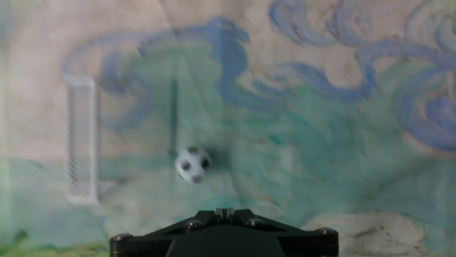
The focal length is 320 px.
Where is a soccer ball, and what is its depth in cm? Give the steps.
Pixel: (194, 161)
Edges: (184, 178), (200, 148)
Span in the image = sqrt((200 - 184)**2 + (178 - 148)**2) = 34 px
True span ~ 3.3 cm
Depth = focal length * true span / span in the image = 320 * 3.3 / 34 = 31.1 cm
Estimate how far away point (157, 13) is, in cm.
32.0
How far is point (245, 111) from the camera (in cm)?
32.6
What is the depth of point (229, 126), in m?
0.328
